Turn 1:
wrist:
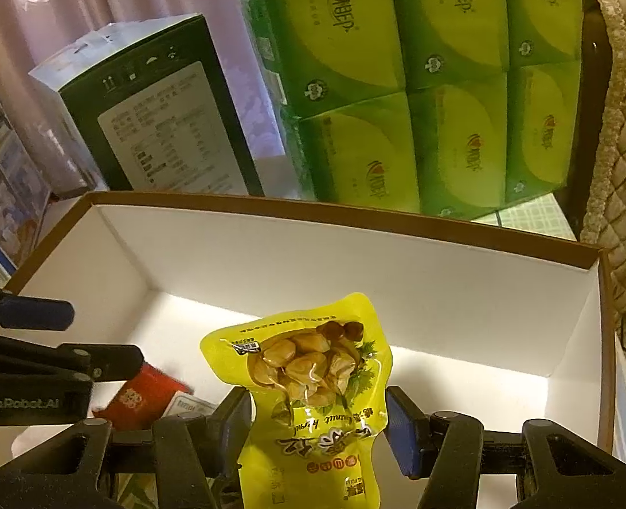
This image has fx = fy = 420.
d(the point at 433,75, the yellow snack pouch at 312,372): 218 millimeters
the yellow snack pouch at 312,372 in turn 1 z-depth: 148 millimeters
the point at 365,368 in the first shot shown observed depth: 151 millimeters
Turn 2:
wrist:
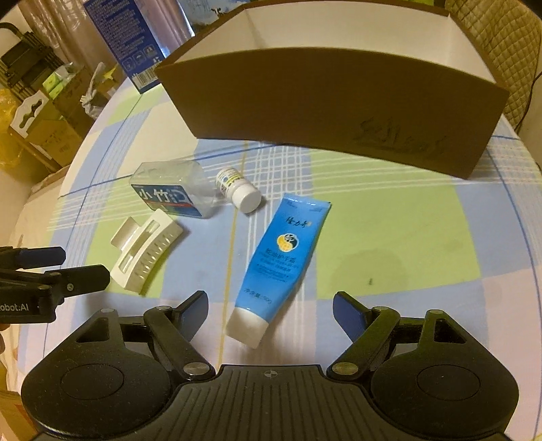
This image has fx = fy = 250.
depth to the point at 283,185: 252 millimeters
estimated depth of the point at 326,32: 313 millimeters
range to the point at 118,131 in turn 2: 408 millimeters
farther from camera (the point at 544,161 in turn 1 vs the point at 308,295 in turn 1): The point at 544,161 in turn 1
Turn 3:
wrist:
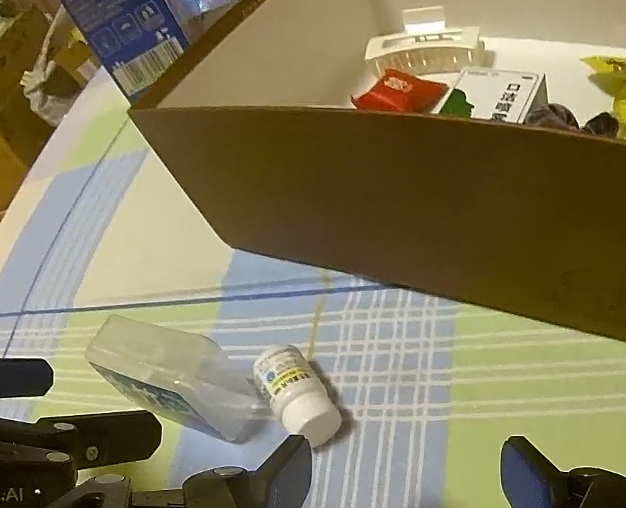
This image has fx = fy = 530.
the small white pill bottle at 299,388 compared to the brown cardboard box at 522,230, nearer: The brown cardboard box
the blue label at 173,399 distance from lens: 246 millimeters
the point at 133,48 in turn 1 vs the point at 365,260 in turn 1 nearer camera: The point at 365,260 in turn 1
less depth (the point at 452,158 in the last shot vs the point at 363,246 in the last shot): The point at 452,158 in the last shot
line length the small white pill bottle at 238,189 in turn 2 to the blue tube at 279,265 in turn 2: 80 millimeters
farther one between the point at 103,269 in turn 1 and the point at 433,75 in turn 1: The point at 103,269 in turn 1
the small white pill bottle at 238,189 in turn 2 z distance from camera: 230 millimeters
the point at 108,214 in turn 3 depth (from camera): 450 millimeters
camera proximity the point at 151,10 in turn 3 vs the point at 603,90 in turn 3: The point at 603,90 in turn 3
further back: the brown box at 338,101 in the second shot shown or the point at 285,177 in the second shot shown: The point at 285,177 in the second shot shown
